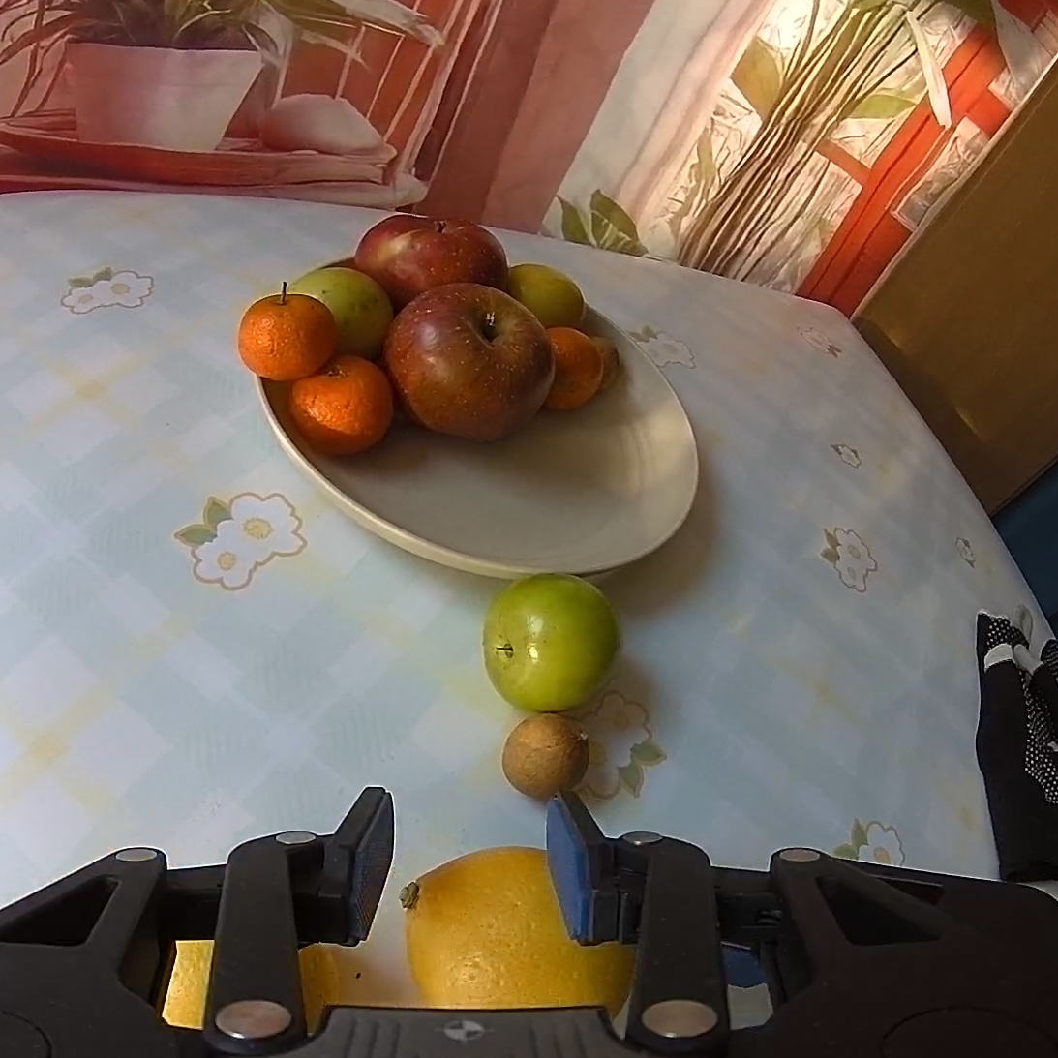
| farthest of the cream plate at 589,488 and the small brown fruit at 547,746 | cream plate |
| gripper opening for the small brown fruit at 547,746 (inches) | 1.1 |
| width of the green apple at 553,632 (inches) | 1.7 |
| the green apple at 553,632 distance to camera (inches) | 8.7 |
